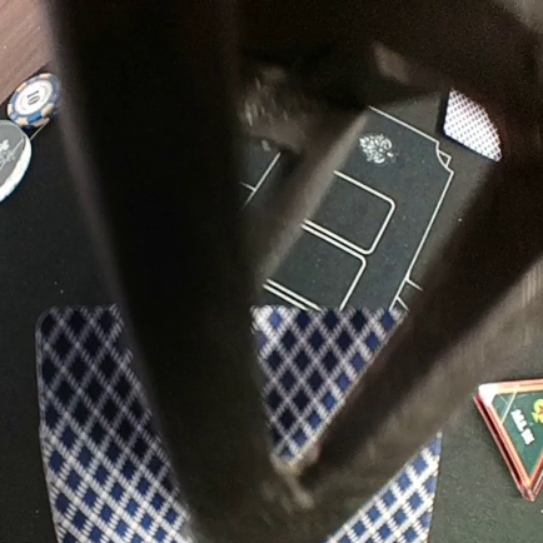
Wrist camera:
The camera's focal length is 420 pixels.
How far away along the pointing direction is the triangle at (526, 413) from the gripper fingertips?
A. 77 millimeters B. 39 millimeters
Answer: A
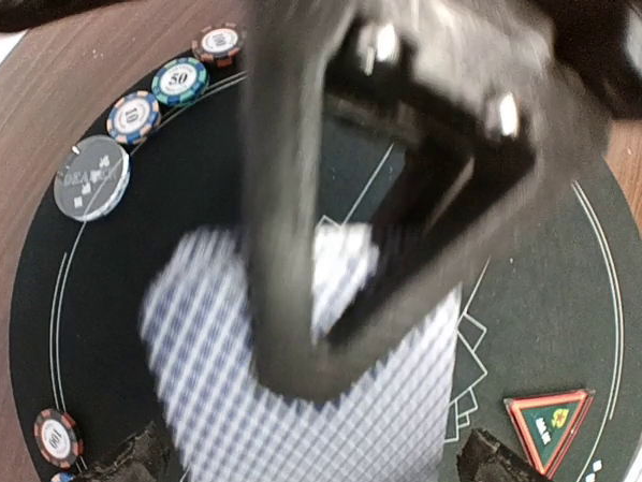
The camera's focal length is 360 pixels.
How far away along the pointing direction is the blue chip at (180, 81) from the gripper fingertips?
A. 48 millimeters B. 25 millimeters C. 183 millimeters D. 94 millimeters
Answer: C
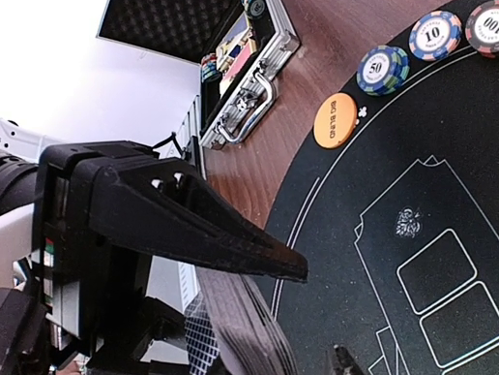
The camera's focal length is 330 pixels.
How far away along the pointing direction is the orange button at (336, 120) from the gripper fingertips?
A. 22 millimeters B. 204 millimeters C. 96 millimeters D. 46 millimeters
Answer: B
